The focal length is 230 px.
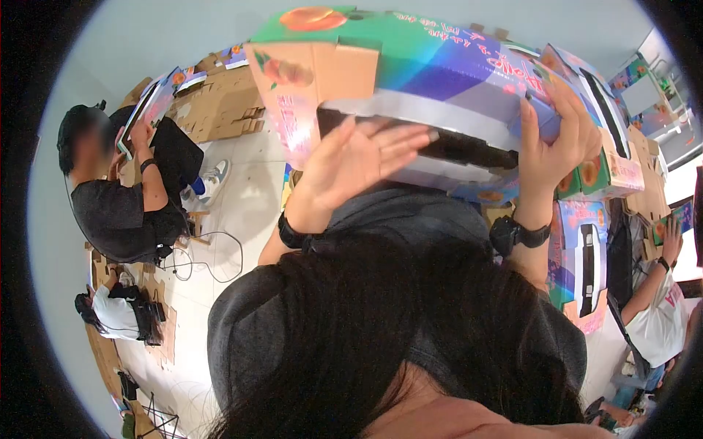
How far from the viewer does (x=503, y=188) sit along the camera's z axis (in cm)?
31.9

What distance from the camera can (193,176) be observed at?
0.851 metres

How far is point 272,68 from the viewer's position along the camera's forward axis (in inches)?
6.43

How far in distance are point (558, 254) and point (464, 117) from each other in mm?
492

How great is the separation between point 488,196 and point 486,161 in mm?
88

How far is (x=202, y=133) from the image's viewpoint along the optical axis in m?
1.066

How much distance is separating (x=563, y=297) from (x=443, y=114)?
0.553m

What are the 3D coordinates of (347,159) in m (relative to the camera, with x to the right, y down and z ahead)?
(-0.026, -0.067, 0.254)

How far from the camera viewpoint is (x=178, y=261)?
91.7 cm

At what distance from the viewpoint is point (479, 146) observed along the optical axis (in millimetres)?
258

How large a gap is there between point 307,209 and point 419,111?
6.78 inches

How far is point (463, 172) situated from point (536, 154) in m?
0.130

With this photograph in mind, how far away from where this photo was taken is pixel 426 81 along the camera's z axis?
16.9 centimetres

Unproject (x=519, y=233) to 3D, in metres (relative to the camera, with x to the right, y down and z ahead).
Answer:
(0.211, 0.024, 0.265)

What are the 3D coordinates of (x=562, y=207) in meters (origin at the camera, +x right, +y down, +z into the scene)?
(0.500, -0.024, 0.419)

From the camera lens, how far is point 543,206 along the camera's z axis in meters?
0.225

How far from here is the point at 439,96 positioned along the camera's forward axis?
0.611 ft
